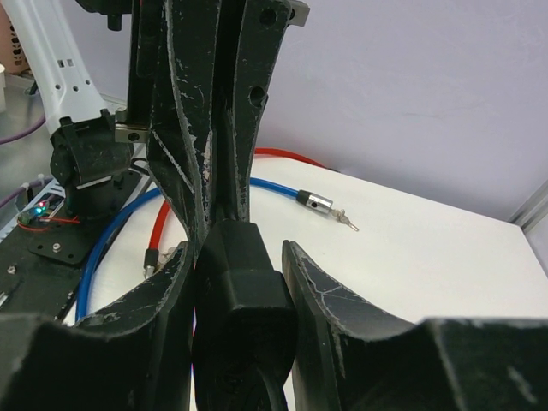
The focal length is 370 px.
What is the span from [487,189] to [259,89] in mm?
747

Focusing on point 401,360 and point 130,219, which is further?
point 130,219

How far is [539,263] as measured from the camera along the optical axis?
28.45 inches

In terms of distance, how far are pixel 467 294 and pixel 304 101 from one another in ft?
1.404

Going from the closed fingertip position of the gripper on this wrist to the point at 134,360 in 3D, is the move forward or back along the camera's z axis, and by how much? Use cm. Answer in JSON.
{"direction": "back", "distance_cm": 9.2}

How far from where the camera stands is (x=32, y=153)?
0.564 m

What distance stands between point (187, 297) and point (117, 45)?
2.344 ft

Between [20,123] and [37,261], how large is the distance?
31.7cm

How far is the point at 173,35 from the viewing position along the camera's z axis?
0.145 meters

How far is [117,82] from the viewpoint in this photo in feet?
2.374

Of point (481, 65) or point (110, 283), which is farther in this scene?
point (481, 65)

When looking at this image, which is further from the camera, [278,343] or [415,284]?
[415,284]

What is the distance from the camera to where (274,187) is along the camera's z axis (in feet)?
2.141

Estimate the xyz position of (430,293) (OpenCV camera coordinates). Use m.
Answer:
(0.233, 0.132, 0.570)

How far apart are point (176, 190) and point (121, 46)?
616mm

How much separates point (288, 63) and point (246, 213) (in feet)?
1.839

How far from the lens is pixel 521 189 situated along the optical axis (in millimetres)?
766

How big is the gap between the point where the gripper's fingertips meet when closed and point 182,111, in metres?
0.063

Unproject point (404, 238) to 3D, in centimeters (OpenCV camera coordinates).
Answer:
(22.2, 5.7, 65.0)

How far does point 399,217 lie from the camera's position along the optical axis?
0.690 m

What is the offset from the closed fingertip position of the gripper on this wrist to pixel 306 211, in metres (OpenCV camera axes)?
(0.065, -0.008, 0.487)

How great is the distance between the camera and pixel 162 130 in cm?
18.6

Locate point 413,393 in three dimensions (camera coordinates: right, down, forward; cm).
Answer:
(1.6, 2.1, 4.2)

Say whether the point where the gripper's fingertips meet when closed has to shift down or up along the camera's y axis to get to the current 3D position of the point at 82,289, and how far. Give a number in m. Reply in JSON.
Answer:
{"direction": "down", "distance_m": 0.081}

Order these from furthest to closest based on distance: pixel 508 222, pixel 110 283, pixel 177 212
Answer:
pixel 508 222 → pixel 110 283 → pixel 177 212

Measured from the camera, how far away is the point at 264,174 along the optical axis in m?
0.682

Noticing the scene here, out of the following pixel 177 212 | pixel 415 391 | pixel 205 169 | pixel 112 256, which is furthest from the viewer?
pixel 112 256
